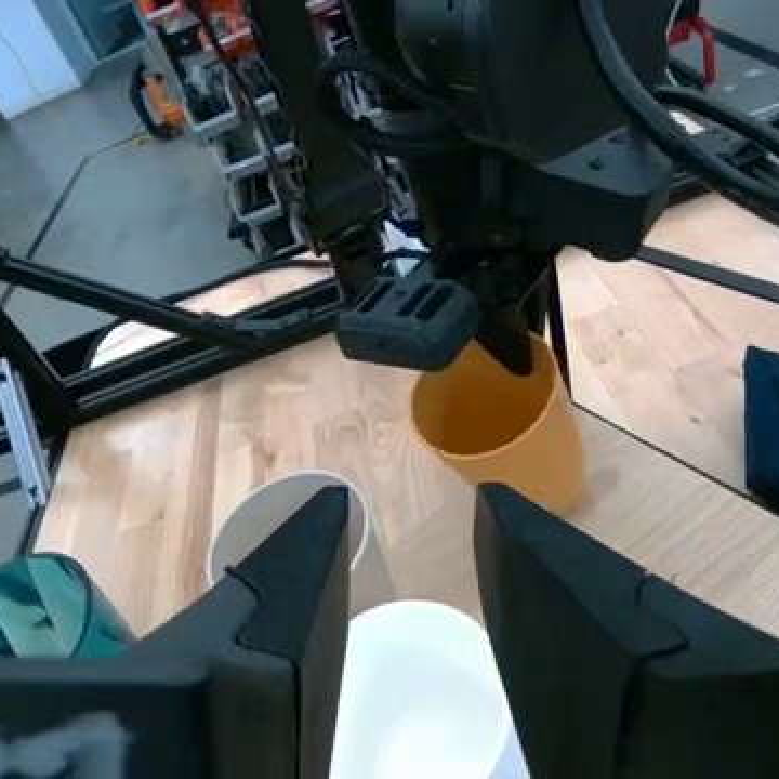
<question>Which way, right or left in the camera's view, would the white mug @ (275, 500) move if kicked on the side turned toward the orange cup?</question>
<answer>left</answer>
<question>Coming at the orange cup from the side opposite the gripper: is that from the left or right in the image?</question>
<answer>right</answer>
